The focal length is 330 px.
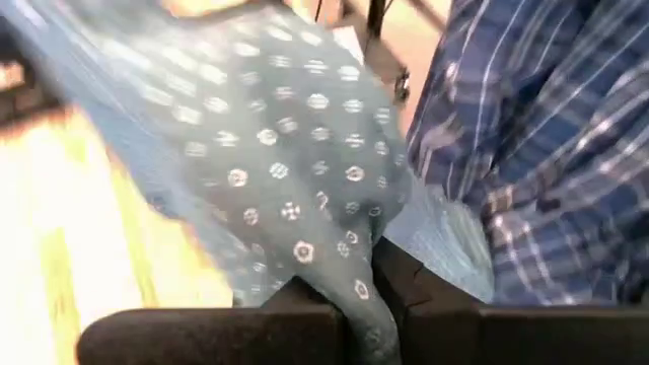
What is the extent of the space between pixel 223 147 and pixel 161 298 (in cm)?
36.4

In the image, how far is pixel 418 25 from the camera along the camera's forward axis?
5.304 ft

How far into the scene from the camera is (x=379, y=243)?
0.087 metres

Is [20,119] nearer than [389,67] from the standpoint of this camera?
Yes

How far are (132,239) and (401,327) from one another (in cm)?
42.3

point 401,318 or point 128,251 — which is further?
point 128,251

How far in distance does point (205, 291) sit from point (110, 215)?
16.5 centimetres

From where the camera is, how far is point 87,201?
0.424 metres

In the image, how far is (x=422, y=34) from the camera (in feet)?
5.220

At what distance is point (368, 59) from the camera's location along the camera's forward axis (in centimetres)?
133.2

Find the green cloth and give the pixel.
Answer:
[294, 183]

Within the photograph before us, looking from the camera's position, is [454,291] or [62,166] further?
[62,166]

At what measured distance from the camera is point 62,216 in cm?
41.5

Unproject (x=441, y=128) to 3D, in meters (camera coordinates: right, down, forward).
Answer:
(0.125, -0.057, 0.338)

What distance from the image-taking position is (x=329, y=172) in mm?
80

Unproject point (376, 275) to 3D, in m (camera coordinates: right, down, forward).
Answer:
(0.013, 0.021, 0.075)

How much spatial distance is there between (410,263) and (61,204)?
1.633 feet

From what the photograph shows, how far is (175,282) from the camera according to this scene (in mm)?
380
